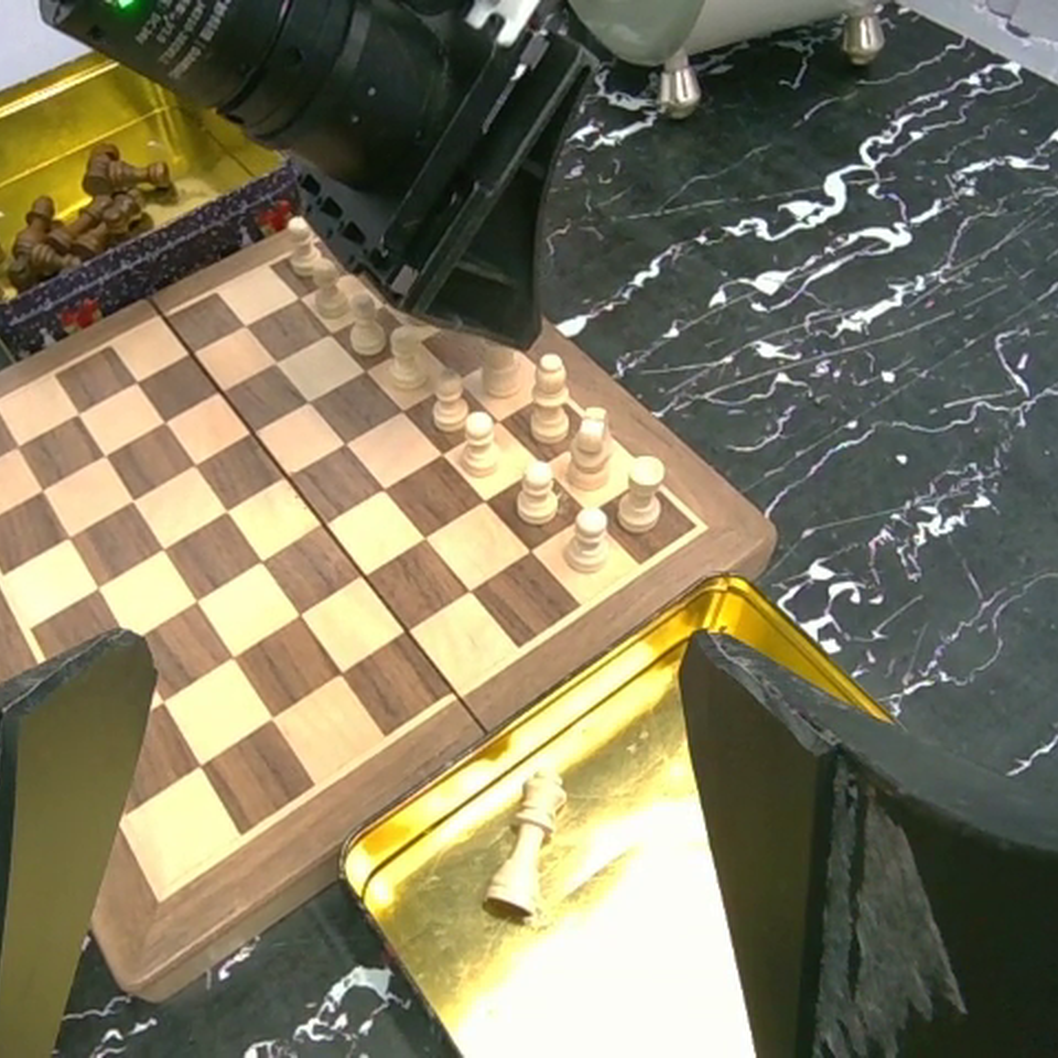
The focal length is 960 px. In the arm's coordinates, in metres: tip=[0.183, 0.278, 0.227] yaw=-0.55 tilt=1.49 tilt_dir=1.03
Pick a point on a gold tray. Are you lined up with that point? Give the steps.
Gold tray: at (591, 979)
Spot straight below the gripper: (486, 951)
Gap right in the picture ≈ 0.034 m
Gap up in the picture ≈ -0.010 m
Picture right, in the arm's axes = (cos(yaw), sin(yaw)) = (cos(-0.55), sin(-0.55)) = (0.853, -0.523)
Picture up, in the arm's axes = (-sin(yaw), cos(yaw)) = (0.523, 0.853)
Move = gap right × picture right + gap up × picture up = 0.034 × (0.853, -0.523) + (-0.010) × (0.523, 0.853) = (0.024, -0.026) m
New position = tip + move = (0.183, 0.278) + (0.024, -0.026) = (0.207, 0.252) m
Length of the move = √(0.024² + (-0.026)²) = 0.035 m
Lined up (within 0.02 m)? 0.035 ≥ 0.02, so no
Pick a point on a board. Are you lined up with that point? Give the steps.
Board: at (104, 512)
Spot straight below the gripper: (486, 951)
Gap right in the picture ≈ -0.155 m
Gap up in the picture ≈ 0.171 m
Picture right, in the arm's axes = (cos(yaw), sin(yaw)) = (cos(-0.55), sin(-0.55)) = (0.853, -0.523)
Picture up, in the arm's axes = (-sin(yaw), cos(yaw)) = (0.523, 0.853)
Move = gap right × picture right + gap up × picture up = -0.155 × (0.853, -0.523) + 0.171 × (0.523, 0.853) = (-0.043, 0.227) m
New position = tip + move = (0.183, 0.278) + (-0.043, 0.227) = (0.140, 0.505) m
Length of the move = √((-0.043)² + 0.227²) = 0.231 m
Lined up (within 0.02 m)? 0.231 ≥ 0.02, so no
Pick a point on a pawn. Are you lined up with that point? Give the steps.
Pawn: at (481, 428)
Spot straight below the gripper: (486, 951)
Gap right in the picture ≈ 0.005 m
Gap up in the picture ≈ 0.185 m
Picture right, in the arm's axes = (cos(yaw), sin(yaw)) = (cos(-0.55), sin(-0.55)) = (0.853, -0.523)
Picture up, in the arm's axes = (-sin(yaw), cos(yaw)) = (0.523, 0.853)
Move = gap right × picture right + gap up × picture up = 0.005 × (0.853, -0.523) + 0.185 × (0.523, 0.853) = (0.101, 0.155) m
New position = tip + move = (0.183, 0.278) + (0.101, 0.155) = (0.284, 0.433) m
Length of the move = √(0.101² + 0.155²) = 0.185 m
Lined up (within 0.02 m)? 0.185 ≥ 0.02, so no
